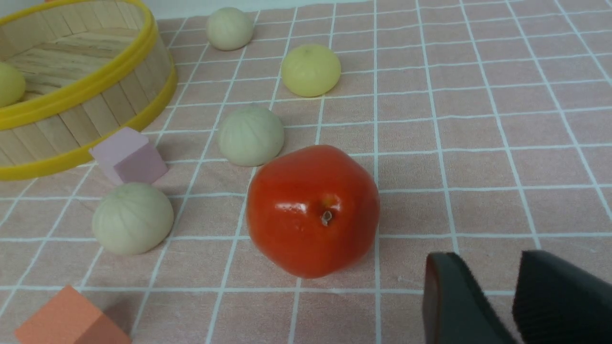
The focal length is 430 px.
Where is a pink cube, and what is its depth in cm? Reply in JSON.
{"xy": [126, 155], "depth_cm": 32.1}
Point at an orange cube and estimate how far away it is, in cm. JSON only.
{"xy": [69, 321], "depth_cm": 22.3}
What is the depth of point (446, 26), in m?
0.454
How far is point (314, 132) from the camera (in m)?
0.365
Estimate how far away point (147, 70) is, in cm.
40.2
